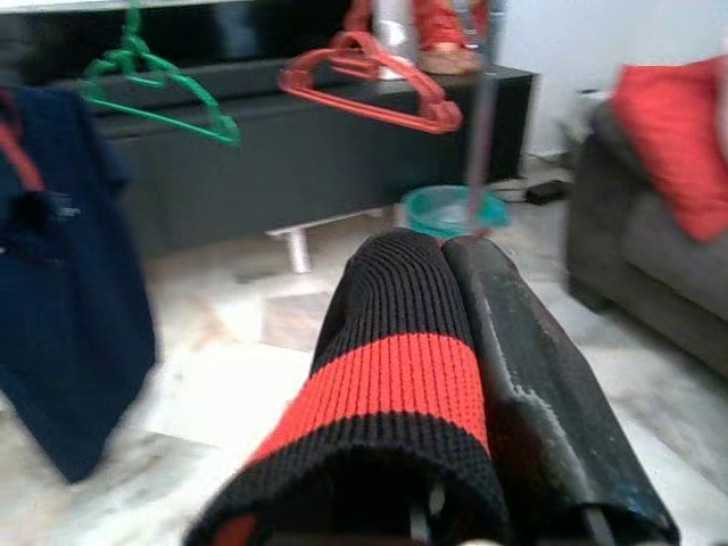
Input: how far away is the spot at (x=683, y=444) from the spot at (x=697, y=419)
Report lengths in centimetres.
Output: 9.0 centimetres.
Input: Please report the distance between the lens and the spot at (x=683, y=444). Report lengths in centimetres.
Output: 94.8 centimetres.
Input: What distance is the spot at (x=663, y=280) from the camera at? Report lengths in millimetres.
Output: 1014 millimetres.
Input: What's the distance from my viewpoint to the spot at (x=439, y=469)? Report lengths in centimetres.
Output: 6.2 centimetres.
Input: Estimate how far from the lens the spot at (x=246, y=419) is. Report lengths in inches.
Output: 40.0 inches.
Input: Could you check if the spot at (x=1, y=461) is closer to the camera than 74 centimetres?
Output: Nope.
